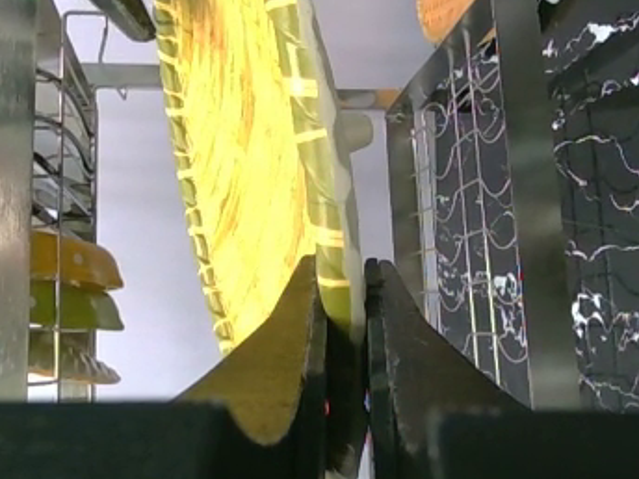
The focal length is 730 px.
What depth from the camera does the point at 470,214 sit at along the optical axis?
683 millimetres

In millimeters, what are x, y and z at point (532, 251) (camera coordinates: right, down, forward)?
(121, 7, 406)

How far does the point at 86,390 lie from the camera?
48.1cm

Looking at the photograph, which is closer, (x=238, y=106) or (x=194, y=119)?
(x=238, y=106)

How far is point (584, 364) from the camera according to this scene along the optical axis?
1.604 feet

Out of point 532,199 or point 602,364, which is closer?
point 532,199

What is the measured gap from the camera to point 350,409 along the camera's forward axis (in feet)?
0.369

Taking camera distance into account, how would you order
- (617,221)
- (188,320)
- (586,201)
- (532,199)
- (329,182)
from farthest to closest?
(188,320), (586,201), (617,221), (532,199), (329,182)

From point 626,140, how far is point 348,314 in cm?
37.2

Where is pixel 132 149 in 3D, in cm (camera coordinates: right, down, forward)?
(-18.8, -9.2, 74.0)

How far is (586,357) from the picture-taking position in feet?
1.593

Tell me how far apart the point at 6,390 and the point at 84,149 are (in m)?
0.211

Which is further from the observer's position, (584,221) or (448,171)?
(448,171)

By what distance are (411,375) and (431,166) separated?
23.97 inches

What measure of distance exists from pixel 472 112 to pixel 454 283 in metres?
0.193

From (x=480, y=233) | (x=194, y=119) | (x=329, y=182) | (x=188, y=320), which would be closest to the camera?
(x=329, y=182)

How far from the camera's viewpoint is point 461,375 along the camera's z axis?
8.7cm

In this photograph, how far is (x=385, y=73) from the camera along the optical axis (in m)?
0.775

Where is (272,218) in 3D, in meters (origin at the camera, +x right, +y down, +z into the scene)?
(-0.012, -0.006, 0.187)

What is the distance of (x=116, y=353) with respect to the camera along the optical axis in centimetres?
76.2

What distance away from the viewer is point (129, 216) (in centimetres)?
74.7

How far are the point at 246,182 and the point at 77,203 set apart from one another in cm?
32.8

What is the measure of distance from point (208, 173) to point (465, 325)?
0.520m
